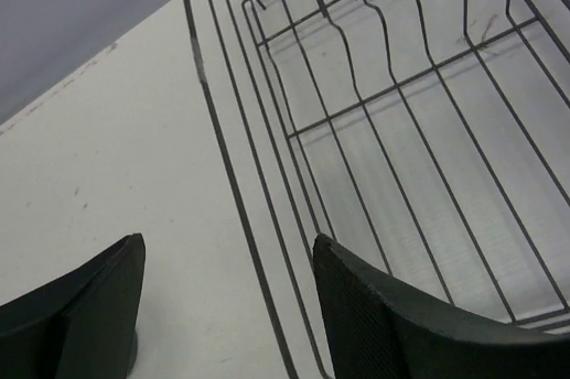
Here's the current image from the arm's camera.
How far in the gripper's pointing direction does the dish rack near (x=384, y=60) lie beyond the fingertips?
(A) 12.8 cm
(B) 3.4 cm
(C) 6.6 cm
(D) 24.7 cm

D

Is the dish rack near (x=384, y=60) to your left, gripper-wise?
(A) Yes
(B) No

B

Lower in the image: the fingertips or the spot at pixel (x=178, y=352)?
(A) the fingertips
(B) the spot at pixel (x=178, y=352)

B

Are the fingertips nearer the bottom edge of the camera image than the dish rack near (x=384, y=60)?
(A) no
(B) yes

B

